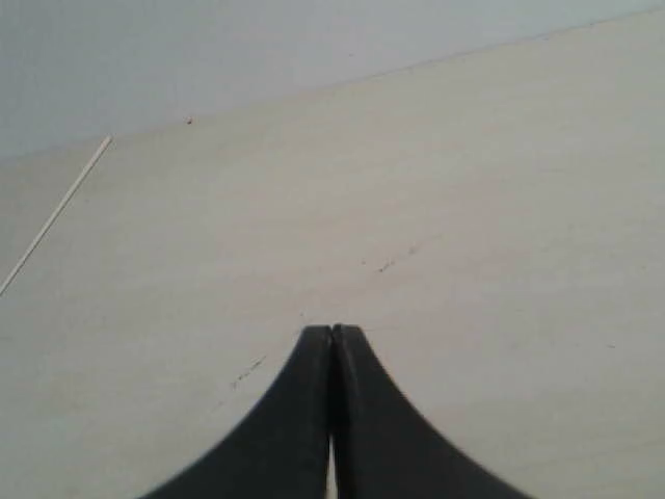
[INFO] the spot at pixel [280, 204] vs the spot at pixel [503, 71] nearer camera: the spot at pixel [280, 204]
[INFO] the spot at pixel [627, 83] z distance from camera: 48.6 centimetres
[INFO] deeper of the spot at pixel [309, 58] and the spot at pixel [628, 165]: the spot at pixel [309, 58]
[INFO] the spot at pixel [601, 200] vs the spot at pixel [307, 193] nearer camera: the spot at pixel [601, 200]
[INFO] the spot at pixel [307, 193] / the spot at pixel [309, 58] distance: 22.5 centimetres
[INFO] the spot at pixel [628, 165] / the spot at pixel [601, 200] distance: 4.7 centimetres
